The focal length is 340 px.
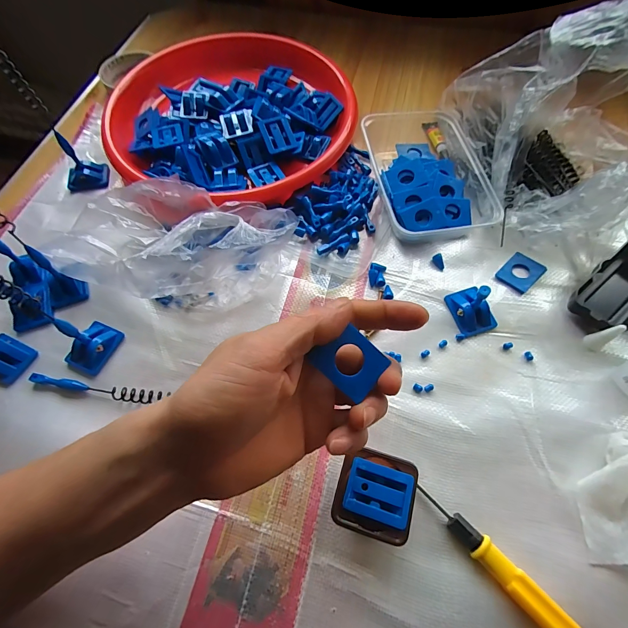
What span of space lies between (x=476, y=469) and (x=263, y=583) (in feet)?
0.586

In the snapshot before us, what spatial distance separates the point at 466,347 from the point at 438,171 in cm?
19.9

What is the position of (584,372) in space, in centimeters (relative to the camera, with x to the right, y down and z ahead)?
(23.9, 5.2, 29.8)

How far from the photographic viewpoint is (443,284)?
1.106 feet

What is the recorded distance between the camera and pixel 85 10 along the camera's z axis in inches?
41.05

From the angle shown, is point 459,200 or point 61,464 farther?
point 459,200

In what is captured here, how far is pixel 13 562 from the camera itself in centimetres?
17.0

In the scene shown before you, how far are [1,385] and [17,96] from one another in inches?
41.29

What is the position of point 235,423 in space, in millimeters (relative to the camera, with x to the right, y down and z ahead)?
(-35, 48, 150)

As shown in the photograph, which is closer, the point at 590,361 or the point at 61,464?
the point at 61,464

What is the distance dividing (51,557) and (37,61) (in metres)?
1.305

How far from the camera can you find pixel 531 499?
0.257 m

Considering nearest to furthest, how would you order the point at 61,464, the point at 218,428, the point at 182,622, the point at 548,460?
the point at 218,428, the point at 61,464, the point at 182,622, the point at 548,460

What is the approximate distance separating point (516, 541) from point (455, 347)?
15.1 cm

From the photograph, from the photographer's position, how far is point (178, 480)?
15.9 cm

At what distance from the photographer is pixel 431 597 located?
0.758 ft

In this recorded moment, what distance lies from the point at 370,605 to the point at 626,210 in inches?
15.78

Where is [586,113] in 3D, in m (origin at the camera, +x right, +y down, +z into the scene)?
(0.318, -0.235, 0.394)

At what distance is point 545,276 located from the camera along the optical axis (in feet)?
1.115

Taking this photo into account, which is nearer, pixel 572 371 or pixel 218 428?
pixel 218 428

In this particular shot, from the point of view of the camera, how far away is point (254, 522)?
25.0 cm

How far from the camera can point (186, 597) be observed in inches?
9.20

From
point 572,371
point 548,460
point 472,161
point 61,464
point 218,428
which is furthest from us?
point 472,161
